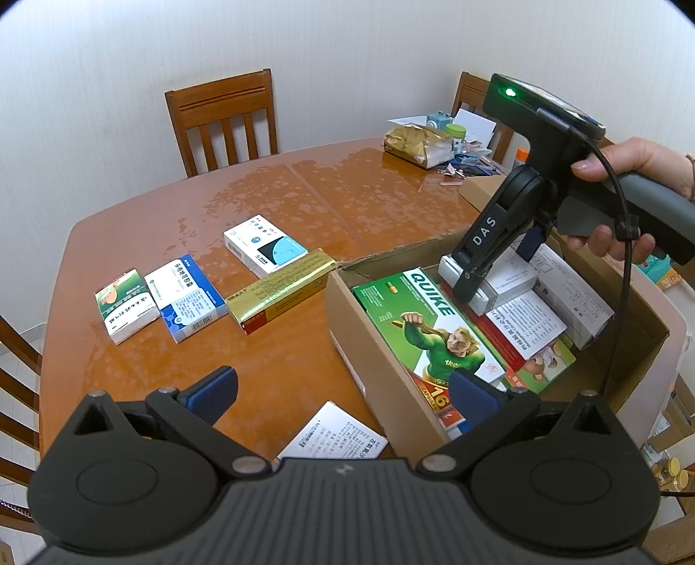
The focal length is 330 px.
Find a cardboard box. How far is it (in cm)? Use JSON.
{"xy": [411, 426], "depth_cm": 18.3}
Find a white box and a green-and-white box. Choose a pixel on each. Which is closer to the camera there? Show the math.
White box: at (264, 248), depth ≈ 37.7 cm
Green-and-white box: at (126, 304), depth ≈ 31.4 cm
Comparison: 31.4 < 37.7
Closer: green-and-white box
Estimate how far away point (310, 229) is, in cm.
44.6
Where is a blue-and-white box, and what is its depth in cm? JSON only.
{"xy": [189, 303], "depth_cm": 32.2}
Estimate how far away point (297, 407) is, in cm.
27.0
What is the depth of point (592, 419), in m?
0.069
